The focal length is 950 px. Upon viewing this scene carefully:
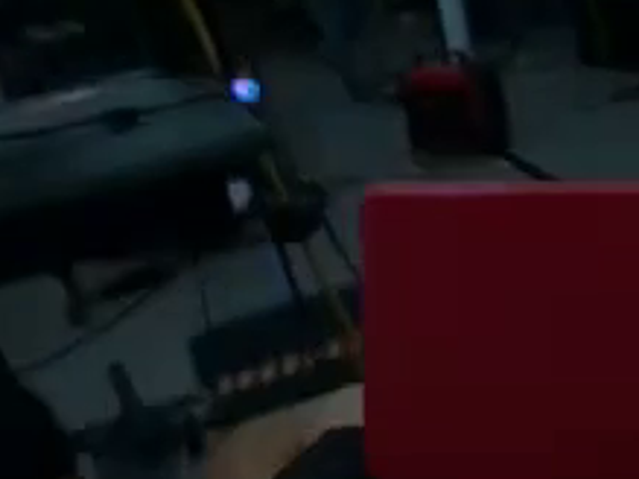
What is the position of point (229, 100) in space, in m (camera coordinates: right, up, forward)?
(-0.075, 0.118, 0.842)

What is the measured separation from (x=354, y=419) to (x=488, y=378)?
485mm

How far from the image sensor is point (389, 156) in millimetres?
3878

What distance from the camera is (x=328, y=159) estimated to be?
160.01 inches

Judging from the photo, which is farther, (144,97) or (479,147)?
(479,147)

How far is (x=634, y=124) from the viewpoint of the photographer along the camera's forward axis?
12.701ft

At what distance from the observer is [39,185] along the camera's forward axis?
0.703 meters

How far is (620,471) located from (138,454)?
0.479 m

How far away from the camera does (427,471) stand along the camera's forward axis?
0.089m

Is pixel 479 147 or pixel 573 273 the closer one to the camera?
pixel 573 273

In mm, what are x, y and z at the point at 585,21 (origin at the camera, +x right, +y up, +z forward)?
(1317, 1070, 4650)

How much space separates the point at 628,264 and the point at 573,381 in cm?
1.2

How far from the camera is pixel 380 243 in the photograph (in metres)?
0.090

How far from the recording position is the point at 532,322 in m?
0.087

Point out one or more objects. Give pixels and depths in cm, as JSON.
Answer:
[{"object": "red bar block", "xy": [520, 462], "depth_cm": 8.8}]

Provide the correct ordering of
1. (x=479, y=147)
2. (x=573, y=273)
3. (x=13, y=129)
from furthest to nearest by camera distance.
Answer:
1. (x=479, y=147)
2. (x=13, y=129)
3. (x=573, y=273)

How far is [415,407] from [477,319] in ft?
0.033

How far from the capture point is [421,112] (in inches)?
156.18
